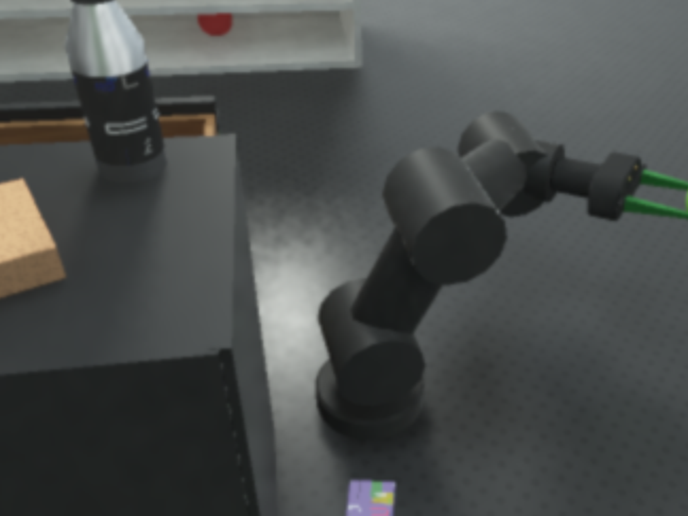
The camera's distance to the bottle at (x=113, y=81) comes out to 0.549 m.
The actual distance between the bottle at (x=113, y=81) and the spot at pixel (x=432, y=209) is close to 0.306 m.
The spot at pixel (x=423, y=328) appears at a camera distance of 1.031 m.
Out of the spot at pixel (x=158, y=62) and the spot at pixel (x=173, y=164), closest to the camera is the spot at pixel (x=173, y=164).
